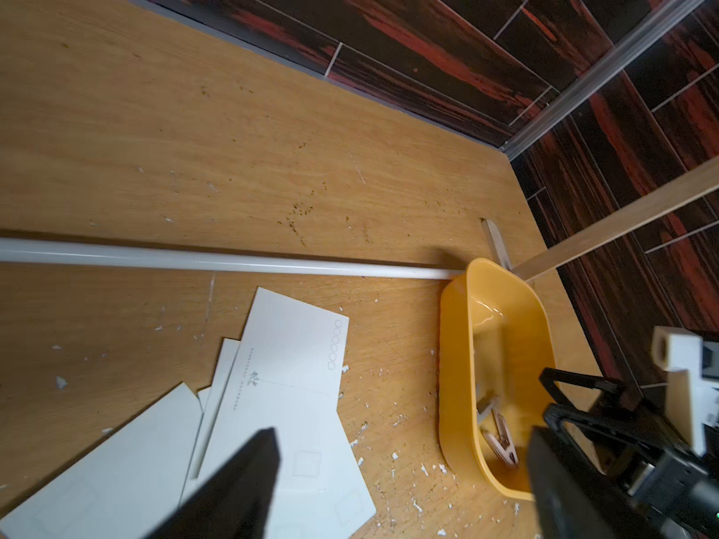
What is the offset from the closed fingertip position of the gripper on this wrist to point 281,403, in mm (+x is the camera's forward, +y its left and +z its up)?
(163, 74, -52)

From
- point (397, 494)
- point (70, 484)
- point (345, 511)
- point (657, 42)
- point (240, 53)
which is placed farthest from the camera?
point (657, 42)

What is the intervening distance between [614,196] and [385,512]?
0.662m

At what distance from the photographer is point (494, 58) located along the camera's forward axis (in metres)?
0.505

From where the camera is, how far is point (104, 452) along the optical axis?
0.660 feet

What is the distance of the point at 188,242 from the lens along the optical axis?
10.83 inches

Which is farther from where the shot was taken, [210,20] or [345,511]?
[210,20]

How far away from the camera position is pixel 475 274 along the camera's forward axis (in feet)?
1.249

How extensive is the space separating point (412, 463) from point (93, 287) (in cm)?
29.2

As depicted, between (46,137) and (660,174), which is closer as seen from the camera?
(46,137)

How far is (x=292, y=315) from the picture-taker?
0.957 ft

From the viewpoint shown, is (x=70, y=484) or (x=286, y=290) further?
(x=286, y=290)

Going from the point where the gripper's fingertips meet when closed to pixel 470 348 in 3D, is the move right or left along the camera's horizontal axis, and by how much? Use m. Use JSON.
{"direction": "right", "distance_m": 0.101}

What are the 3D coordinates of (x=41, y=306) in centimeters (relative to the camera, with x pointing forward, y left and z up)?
(21.7, 19.7, -2.2)

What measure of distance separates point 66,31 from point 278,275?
0.264 meters

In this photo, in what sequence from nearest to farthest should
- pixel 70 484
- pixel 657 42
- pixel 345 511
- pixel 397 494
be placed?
pixel 70 484
pixel 345 511
pixel 397 494
pixel 657 42

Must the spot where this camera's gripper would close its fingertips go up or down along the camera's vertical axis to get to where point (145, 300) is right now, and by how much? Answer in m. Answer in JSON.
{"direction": "up", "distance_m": 0.030}

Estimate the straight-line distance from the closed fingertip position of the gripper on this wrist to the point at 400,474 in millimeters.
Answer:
228

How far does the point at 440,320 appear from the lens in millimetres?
374

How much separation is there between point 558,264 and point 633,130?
0.357 m

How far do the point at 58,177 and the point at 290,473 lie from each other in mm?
267

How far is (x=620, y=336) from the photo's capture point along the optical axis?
54.7 cm

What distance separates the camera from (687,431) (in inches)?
7.45

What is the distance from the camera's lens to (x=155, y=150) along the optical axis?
0.962 ft

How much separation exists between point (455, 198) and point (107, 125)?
1.458ft

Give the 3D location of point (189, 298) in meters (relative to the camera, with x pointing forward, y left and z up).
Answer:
(0.258, 0.132, -0.022)

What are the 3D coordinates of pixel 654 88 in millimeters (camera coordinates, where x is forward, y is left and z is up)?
(494, -543, 313)
